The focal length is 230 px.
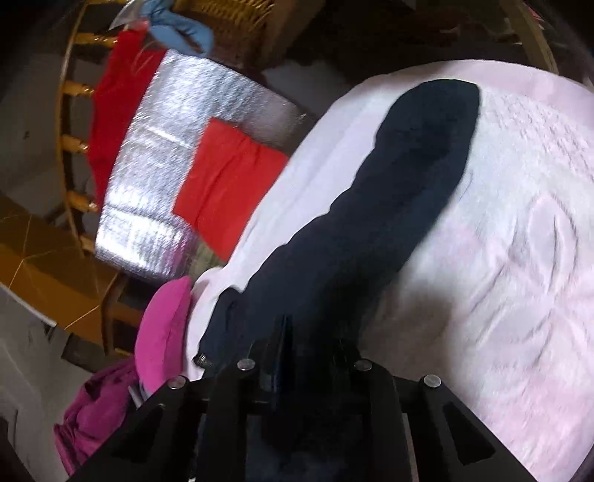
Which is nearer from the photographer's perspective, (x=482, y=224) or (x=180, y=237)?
(x=482, y=224)

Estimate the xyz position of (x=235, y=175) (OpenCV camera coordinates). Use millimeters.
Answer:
(-195, -259, 631)

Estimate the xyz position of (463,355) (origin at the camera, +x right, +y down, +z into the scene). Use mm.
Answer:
(95, 54, 99)

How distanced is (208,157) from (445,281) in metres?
0.761

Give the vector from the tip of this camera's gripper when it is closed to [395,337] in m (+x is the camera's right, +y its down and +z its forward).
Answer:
(0.065, 0.017, 0.015)

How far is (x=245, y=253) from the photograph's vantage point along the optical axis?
51.2cm

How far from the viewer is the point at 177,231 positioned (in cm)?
86.5

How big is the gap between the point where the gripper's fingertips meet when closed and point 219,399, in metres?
0.078

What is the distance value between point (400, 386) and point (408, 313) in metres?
0.086

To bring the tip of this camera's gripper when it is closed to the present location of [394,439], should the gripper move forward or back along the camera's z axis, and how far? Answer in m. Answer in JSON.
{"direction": "back", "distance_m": 0.089}

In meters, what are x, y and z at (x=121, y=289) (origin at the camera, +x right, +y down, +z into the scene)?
(-0.846, 0.131, 0.832)

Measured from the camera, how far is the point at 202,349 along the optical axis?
0.339 m

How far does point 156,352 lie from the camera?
1.593 ft

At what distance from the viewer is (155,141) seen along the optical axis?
63.1 cm

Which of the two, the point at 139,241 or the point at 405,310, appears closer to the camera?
the point at 405,310

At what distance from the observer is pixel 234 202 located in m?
0.638

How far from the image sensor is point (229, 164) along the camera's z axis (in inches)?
25.02

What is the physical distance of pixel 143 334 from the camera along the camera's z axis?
0.546 m

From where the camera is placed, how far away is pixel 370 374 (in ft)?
0.223

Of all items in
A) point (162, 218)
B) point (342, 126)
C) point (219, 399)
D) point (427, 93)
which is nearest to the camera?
point (219, 399)

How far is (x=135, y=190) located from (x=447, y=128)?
98.5 cm

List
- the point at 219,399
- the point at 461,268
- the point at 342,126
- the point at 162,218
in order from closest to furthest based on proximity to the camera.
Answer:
the point at 219,399 → the point at 461,268 → the point at 342,126 → the point at 162,218

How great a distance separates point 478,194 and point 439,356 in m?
0.113

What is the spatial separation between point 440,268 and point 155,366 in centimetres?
65.9

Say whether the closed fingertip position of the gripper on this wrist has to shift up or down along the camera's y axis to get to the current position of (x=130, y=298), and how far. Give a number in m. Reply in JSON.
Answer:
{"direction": "down", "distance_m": 0.136}

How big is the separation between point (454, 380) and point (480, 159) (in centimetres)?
15.7

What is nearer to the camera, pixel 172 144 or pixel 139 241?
pixel 172 144
